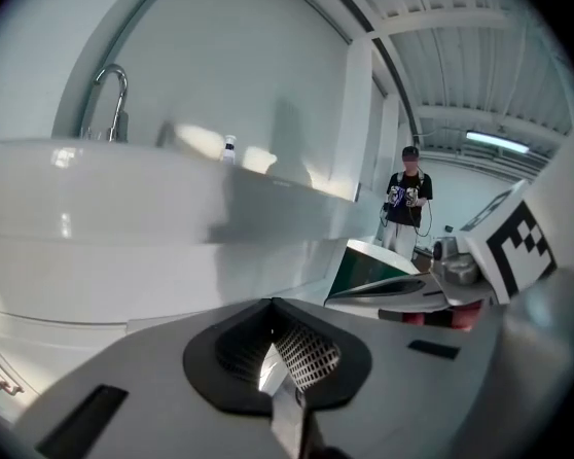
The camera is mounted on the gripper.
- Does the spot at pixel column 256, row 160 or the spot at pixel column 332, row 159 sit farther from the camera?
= spot at pixel column 332, row 159
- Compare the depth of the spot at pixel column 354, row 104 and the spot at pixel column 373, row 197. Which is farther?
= spot at pixel column 373, row 197
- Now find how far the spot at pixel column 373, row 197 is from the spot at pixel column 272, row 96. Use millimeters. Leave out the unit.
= 1720
